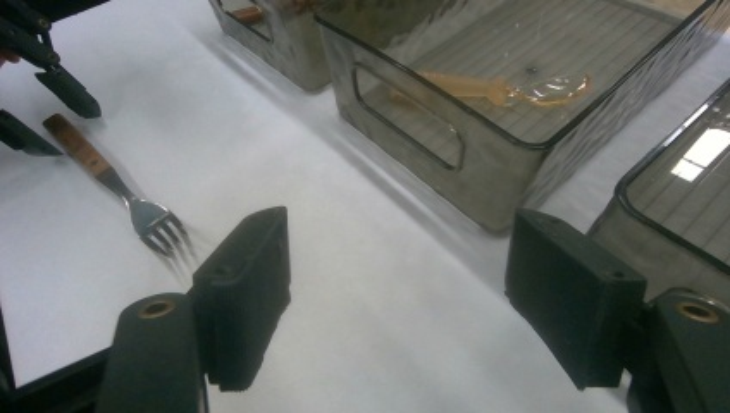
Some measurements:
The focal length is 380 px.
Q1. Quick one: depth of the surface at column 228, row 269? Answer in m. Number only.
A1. 0.070

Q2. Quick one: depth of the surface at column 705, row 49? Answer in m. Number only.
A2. 0.260

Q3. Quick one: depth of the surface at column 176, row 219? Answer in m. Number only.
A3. 0.240

